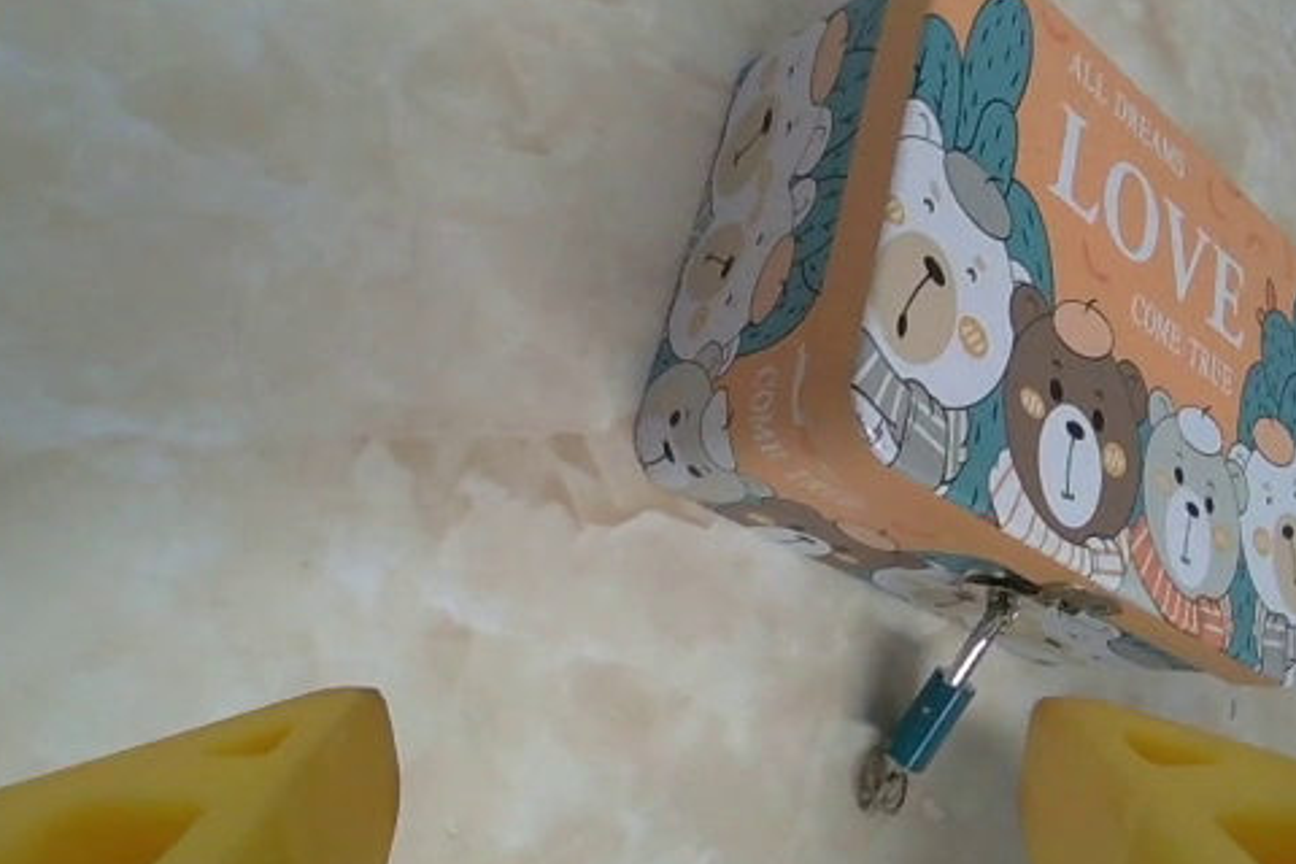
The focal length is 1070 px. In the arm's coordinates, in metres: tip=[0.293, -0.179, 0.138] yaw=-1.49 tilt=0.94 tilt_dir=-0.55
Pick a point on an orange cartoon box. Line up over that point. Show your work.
Orange cartoon box: pixel (992, 338)
Spot straight below the gripper: (261, 692)
Error right in the image ≈ 0.111 m
Error up in the image ≈ 0.069 m
Image right, in the arm's axes = (cos(yaw), sin(yaw)) = (cos(-1.49), sin(-1.49)) = (0.081, -0.997)
Image up, in the arm's axes = (-sin(yaw), cos(yaw)) = (0.997, 0.081)
Move = error right · image right + error up · image up = 0.111 · (0.081, -0.997) + 0.069 · (0.997, 0.081) = (0.078, -0.105) m
New position = tip + move = (0.293, -0.179) + (0.078, -0.105) = (0.371, -0.284) m
Length of the move = √(0.078² + (-0.105)²) = 0.131 m
Lined up before moving (within 0.02 m)? 0.131 ≥ 0.02, so no
